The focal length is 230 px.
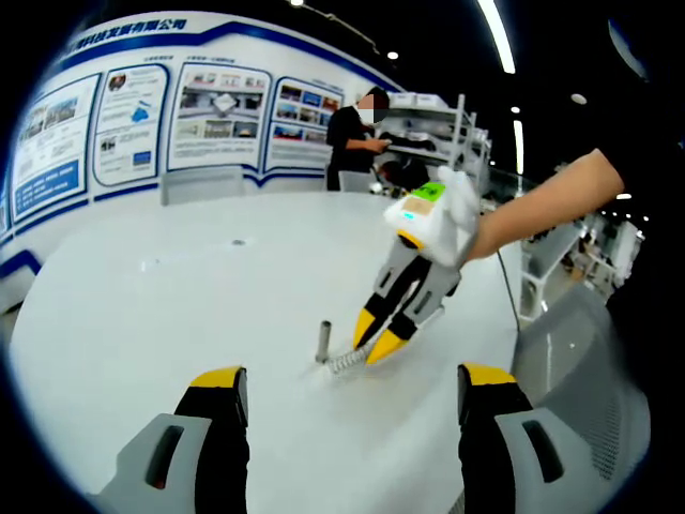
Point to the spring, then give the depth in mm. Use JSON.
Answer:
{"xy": [343, 361], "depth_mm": 238}

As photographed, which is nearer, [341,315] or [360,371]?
[360,371]

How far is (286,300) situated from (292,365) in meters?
0.13

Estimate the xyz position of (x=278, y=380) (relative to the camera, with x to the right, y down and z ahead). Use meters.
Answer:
(-0.075, 0.129, 0.215)

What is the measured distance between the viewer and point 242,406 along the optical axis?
0.251ft

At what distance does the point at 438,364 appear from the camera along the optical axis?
0.876 ft

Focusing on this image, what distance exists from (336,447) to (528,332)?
37.7 cm

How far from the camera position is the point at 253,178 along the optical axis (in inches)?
82.02

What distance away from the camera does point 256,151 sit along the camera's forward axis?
1970 mm

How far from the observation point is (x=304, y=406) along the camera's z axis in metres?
0.19

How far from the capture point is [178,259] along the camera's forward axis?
1.273 feet

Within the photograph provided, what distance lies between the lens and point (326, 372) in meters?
0.24

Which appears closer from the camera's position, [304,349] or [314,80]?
[304,349]

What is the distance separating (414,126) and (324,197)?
123.39 inches

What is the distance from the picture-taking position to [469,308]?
0.40 m

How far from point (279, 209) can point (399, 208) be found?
746 millimetres

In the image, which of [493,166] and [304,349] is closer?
[304,349]

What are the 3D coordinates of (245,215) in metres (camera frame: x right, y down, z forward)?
(-0.356, -0.163, 0.722)
